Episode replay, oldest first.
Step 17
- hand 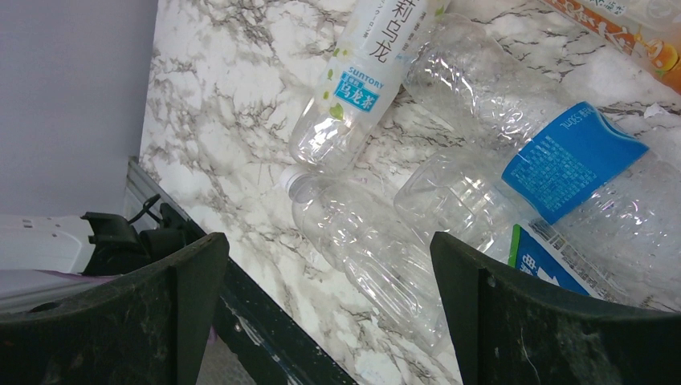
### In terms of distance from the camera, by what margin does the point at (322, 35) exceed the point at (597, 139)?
Around 194 millimetres, I think.

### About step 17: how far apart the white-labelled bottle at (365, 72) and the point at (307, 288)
About 246 millimetres, straight-line.

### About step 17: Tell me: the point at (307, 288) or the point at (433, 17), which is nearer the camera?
The point at (433, 17), it seems.

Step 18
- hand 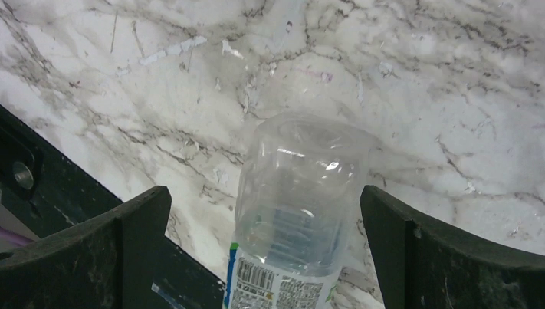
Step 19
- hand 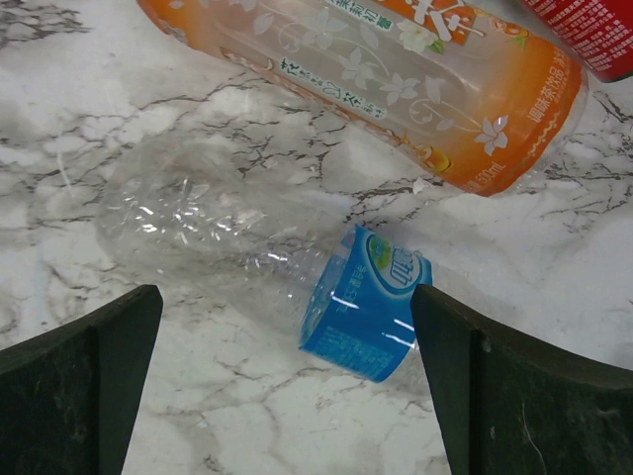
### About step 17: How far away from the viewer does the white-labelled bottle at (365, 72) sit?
Its depth is about 260 millimetres.

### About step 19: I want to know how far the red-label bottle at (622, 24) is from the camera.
The red-label bottle at (622, 24) sits about 157 millimetres away.

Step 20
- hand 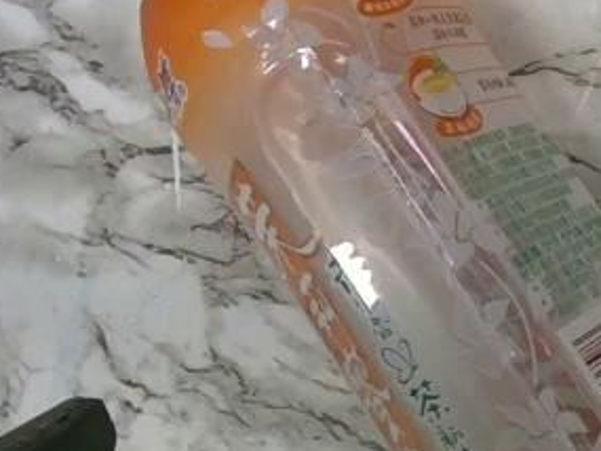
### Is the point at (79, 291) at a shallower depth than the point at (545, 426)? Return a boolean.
false

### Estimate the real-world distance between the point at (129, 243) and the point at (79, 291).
Around 24 millimetres, point to point.

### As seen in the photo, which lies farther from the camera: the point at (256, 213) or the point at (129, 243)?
The point at (129, 243) is farther.

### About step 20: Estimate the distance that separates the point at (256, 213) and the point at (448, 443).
Approximately 56 millimetres.

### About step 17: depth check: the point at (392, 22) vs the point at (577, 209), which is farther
The farther one is the point at (392, 22).

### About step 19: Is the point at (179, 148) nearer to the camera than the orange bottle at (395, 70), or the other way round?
That would be the orange bottle at (395, 70).

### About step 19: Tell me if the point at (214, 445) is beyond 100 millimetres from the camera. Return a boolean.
true

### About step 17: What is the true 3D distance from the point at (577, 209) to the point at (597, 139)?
Around 36 millimetres, point to point.

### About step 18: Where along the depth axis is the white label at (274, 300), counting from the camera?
It's roughly 186 millimetres from the lens.

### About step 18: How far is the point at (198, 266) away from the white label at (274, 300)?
About 129 millimetres.

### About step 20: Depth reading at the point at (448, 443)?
151 millimetres, roughly.

